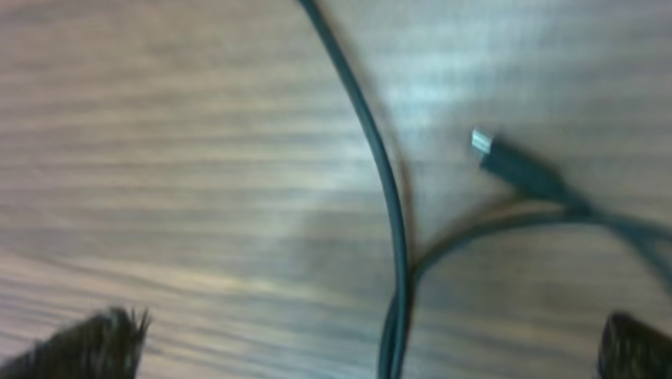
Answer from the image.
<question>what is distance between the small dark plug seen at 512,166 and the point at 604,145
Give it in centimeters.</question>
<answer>2.9 cm</answer>
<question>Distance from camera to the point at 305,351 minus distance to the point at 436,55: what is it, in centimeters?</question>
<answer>2.5 cm</answer>
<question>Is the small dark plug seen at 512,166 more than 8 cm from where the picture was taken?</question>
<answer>Yes</answer>
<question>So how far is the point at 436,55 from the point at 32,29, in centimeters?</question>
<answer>15.7 cm</answer>
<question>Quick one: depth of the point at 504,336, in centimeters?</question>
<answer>14.9 cm</answer>
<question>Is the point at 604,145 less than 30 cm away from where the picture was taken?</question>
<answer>Yes</answer>
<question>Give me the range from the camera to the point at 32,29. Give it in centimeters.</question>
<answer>18.7 cm</answer>
